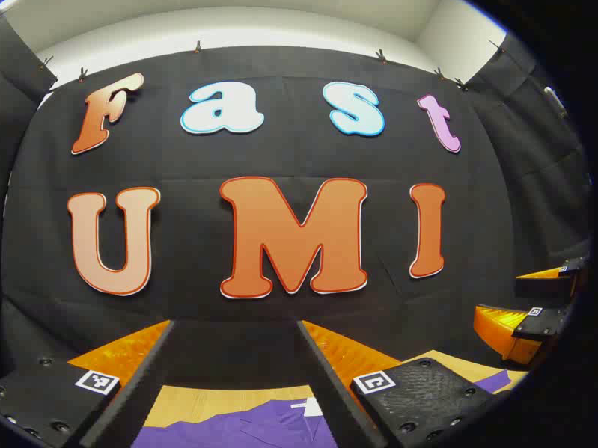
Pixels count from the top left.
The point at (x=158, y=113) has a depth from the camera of twenty-two inches.
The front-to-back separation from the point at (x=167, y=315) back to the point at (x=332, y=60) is seven inches.
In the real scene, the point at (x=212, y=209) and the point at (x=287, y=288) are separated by twelve inches, point to point.
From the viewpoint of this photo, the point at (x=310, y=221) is twenty-four inches away.
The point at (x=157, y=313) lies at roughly twenty inches from the camera.
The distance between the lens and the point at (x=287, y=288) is twenty-four inches.
